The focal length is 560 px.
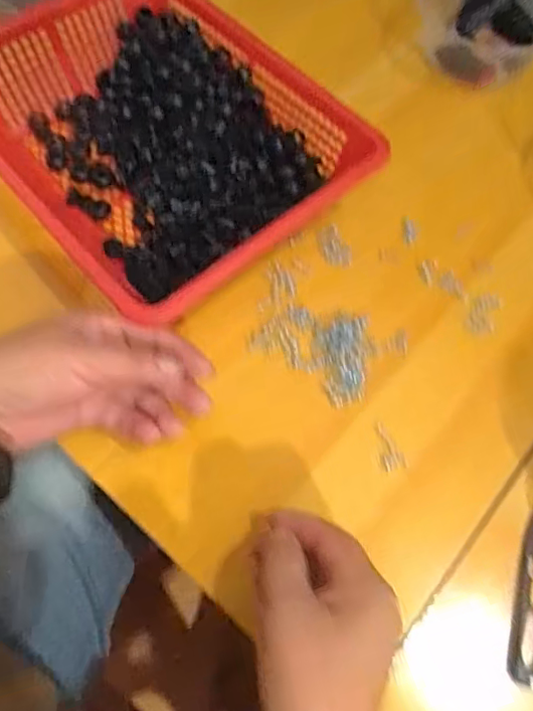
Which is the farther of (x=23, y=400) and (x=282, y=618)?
(x=23, y=400)

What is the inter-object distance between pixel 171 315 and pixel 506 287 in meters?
0.257

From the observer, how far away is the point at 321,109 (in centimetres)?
42.3

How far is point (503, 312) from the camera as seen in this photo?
0.416m

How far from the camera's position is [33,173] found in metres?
0.463

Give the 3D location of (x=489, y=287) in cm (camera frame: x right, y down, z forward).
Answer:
(17.0, -5.2, 42.6)

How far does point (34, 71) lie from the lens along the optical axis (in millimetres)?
460

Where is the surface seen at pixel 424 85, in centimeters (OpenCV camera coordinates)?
(14.6, -24.9, 50.7)

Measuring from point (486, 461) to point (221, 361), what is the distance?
190 millimetres

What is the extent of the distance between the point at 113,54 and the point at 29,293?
236 millimetres

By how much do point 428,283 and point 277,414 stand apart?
15.9cm

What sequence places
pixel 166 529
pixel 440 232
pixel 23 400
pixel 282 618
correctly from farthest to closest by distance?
pixel 440 232 > pixel 166 529 > pixel 23 400 > pixel 282 618

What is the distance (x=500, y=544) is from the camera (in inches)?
13.75

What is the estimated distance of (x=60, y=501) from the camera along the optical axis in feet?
1.363

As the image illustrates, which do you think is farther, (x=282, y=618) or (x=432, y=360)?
(x=432, y=360)

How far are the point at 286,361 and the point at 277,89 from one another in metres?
0.218

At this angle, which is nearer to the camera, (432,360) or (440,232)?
(432,360)

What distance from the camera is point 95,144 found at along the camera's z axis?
46.8 centimetres

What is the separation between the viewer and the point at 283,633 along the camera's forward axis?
0.822 feet

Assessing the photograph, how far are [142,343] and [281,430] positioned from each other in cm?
11.2

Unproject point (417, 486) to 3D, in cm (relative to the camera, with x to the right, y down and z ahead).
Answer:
(9.8, 8.4, 36.6)

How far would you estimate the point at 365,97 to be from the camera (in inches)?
19.30

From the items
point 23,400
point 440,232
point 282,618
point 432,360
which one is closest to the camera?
point 282,618
